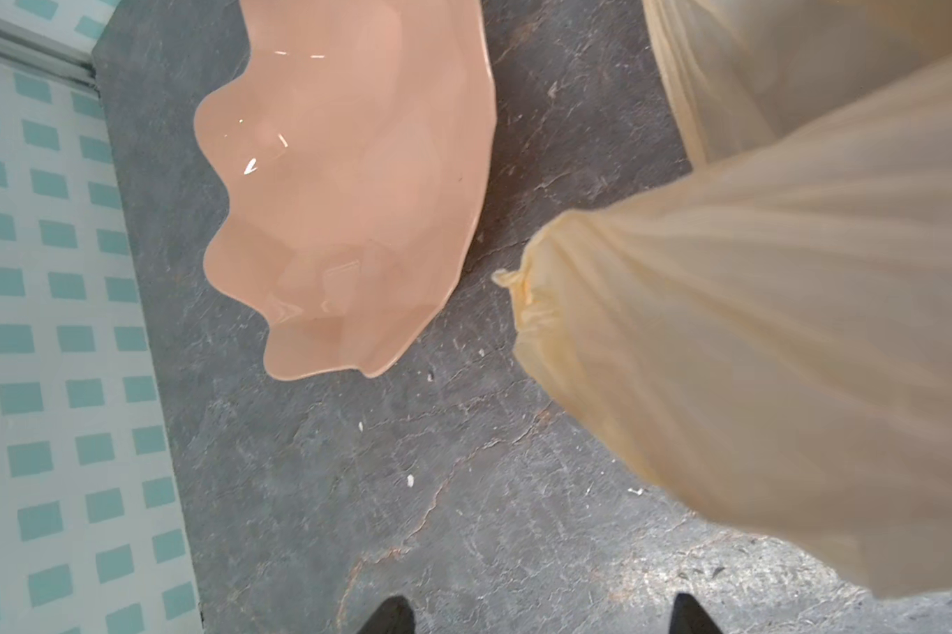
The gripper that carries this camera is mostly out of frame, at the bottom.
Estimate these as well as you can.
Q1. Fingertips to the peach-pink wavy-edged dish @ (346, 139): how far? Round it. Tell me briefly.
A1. About 0.34 m from the peach-pink wavy-edged dish.

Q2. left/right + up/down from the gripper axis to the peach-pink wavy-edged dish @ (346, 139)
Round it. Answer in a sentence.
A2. Move 0.13 m left and 0.07 m up.

